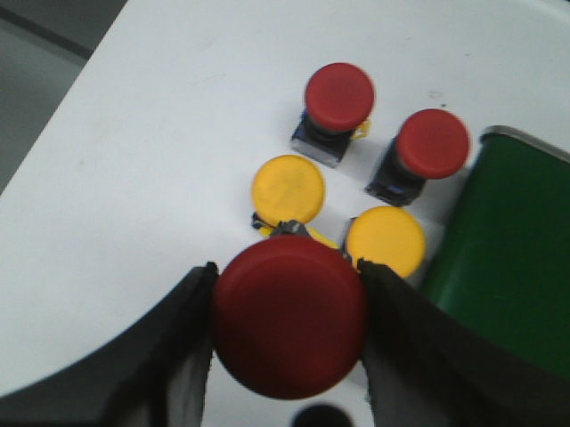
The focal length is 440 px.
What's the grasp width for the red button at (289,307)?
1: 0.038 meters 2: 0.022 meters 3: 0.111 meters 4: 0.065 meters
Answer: 1
